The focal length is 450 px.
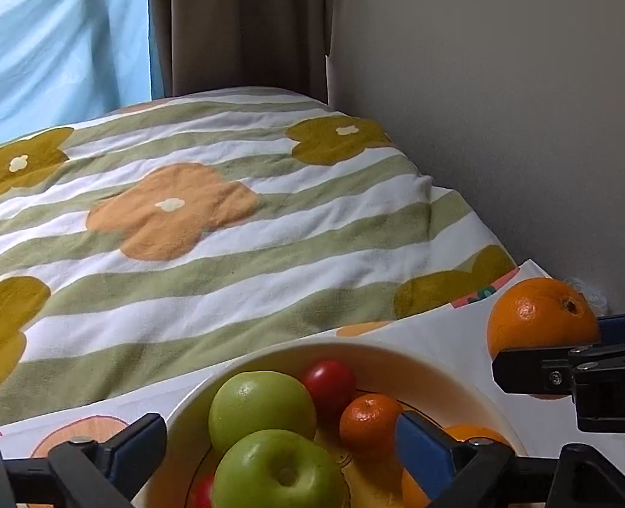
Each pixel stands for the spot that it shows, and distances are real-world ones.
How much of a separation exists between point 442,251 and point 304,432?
50.7 cm

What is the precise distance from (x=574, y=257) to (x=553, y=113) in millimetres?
270

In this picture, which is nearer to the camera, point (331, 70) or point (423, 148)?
point (423, 148)

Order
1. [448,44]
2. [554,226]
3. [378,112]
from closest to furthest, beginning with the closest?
[554,226], [448,44], [378,112]

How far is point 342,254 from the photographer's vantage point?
2.132 ft

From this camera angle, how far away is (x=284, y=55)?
132.2 centimetres

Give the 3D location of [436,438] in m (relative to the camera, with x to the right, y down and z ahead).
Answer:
(0.035, 0.050, 0.113)

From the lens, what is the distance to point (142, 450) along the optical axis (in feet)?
0.371

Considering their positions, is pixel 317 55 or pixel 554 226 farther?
pixel 317 55

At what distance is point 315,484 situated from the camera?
15.2cm

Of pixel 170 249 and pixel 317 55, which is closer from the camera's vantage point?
pixel 170 249

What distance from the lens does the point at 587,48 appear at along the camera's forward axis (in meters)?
0.596

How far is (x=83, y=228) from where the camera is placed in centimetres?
68.5

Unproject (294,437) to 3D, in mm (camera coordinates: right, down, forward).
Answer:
(-6, 71, 166)

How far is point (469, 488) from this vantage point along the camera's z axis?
7.6cm

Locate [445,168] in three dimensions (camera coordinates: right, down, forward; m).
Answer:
(0.317, -0.209, 1.030)

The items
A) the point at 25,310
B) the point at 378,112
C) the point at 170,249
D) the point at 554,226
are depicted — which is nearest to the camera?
the point at 25,310

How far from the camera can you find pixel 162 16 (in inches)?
45.07

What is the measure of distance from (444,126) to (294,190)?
1.423 feet

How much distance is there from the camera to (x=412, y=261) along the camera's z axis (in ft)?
2.121

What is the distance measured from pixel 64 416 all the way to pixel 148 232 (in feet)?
1.519

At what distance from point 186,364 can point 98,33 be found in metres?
1.177

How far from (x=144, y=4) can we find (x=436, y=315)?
4.400ft
